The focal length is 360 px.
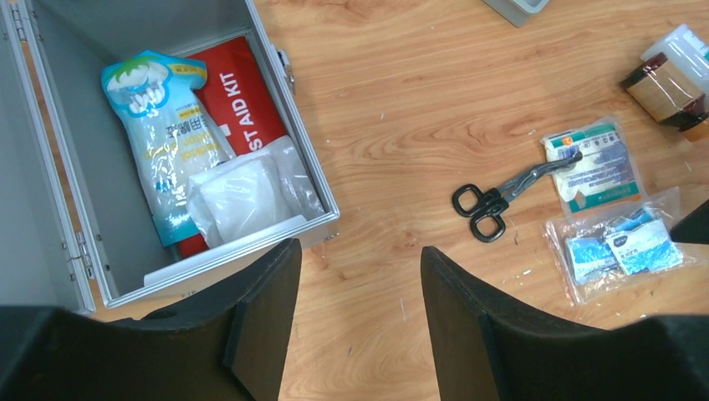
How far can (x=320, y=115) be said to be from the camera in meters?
0.382

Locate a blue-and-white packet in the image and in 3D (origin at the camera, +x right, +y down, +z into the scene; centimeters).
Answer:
(163, 125), at (-17.6, -7.0, 31.9)

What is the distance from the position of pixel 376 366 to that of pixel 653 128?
0.401m

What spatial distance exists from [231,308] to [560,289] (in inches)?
14.54

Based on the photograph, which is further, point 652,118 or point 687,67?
point 652,118

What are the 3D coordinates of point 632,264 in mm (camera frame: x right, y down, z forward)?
(268, 59, 352)

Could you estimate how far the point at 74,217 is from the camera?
23.0 centimetres

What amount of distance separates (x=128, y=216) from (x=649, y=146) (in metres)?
0.525

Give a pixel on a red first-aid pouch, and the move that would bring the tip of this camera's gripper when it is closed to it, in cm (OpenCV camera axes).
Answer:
[242, 100], offset (-11.4, -12.0, 20.1)

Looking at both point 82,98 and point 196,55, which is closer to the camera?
point 82,98

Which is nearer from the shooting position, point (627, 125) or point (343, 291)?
point (343, 291)

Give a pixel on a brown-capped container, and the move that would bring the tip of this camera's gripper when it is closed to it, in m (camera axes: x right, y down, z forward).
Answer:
[669,83], offset (0.321, -0.143, 0.220)

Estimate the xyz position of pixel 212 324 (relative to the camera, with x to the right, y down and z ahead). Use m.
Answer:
(-0.027, 0.022, 0.065)

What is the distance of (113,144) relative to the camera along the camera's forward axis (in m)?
0.307

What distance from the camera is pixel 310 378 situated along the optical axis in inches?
13.03

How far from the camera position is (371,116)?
0.385 meters

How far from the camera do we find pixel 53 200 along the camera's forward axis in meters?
0.230

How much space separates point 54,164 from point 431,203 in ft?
1.008

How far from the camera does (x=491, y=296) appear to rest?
0.089 m

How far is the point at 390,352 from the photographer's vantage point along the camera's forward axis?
340 millimetres
